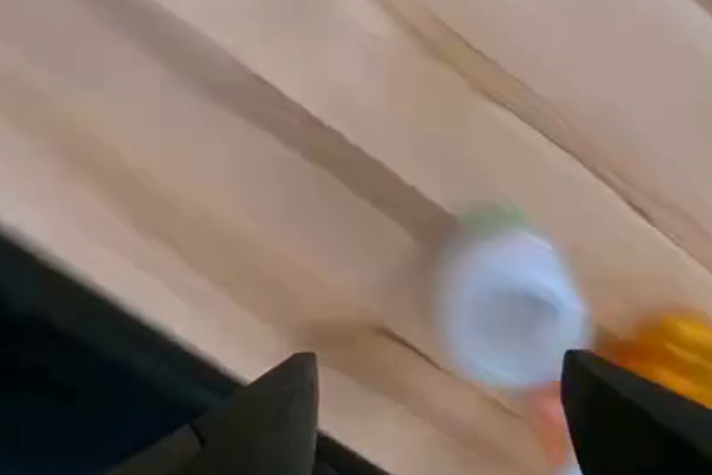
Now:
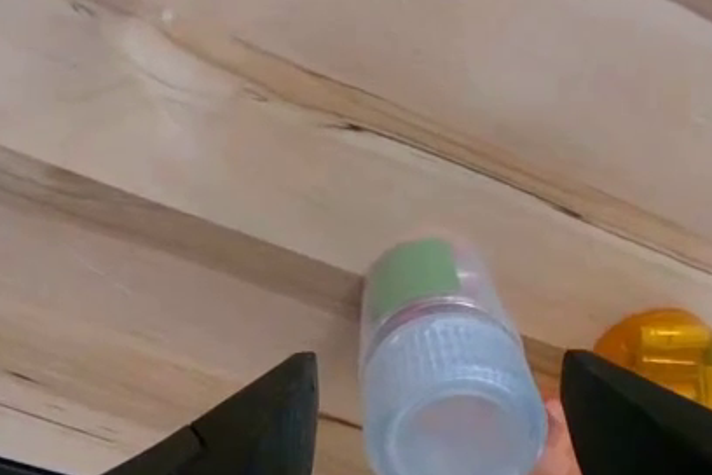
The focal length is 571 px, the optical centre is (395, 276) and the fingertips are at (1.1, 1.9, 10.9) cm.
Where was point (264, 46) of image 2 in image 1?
[444, 18]
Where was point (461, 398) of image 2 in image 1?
[515, 293]
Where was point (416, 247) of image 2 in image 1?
[501, 214]
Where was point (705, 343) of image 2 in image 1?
out of view
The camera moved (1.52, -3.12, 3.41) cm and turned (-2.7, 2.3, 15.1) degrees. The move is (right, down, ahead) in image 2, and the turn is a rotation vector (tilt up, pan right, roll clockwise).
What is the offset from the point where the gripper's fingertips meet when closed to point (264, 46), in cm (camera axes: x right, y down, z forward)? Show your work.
Match in image 1: (444, 18)
Lens distortion: small
Corrected for the turn = (444, 18) rotated by (2.7, -2.3, -15.1) degrees = (348, -16)
Parallax in x = 348 − 264 = 84 px
Pixels from centre = 348 − 395 = -47 px
Depth = (focal length × move right − pixels from centre × move ahead) / parallax = (571 × 1.52 − (-47) × 3.41) / 84 = (867.92 − (-160.27)) / 84 = 1028.19 / 84 = 12.2 cm
Right of the camera = (x − centre x) × depth / focal length = (264 − 395) × 12.2 / 571 = -2.8 cm
Down from the camera = (y − centre y) × depth / focal length = (46 − 276) × 12.2 / 571 = -4.9 cm
From the fingertips = (right, down, depth) − fingertips = (-2.8, -4.9, 12.2) − (1.1, 1.9, 10.9) = (-3.9, -6.8, 1.3) cm
Is that point where the fingertips would close? no
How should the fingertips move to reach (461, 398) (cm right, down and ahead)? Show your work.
Match in image 1: (515, 293)
Lens distortion: small
Corrected for the turn = (515, 293) rotated by (2.7, -2.3, -15.1) degrees = (488, 238)
Parallax in y = 238 − 398 = -160 px
Pixels from centre = 238 − 276 = -38 px
Depth = (focal length × move down − pixels from centre × move ahead) / parallax = (571 × (-3.12) − (-38) × 3.41) / (-160) = (-1781.52 − (-129.58)) / (-160) = -1651.94 / (-160) = 10.3 cm
Right of the camera = (x − centre x) × depth / focal length = (461 − 395) × 10.3 / 571 = 1.2 cm
Down from the camera = (y − centre y) × depth / focal length = (398 − 276) × 10.3 / 571 = 2.2 cm
From the fingertips = (right, down, depth) − fingertips = (1.2, 2.2, 10.3) − (1.1, 1.9, 10.9) = (0.1, 0.3, -0.6) cm
Is that point where the fingertips would close? yes
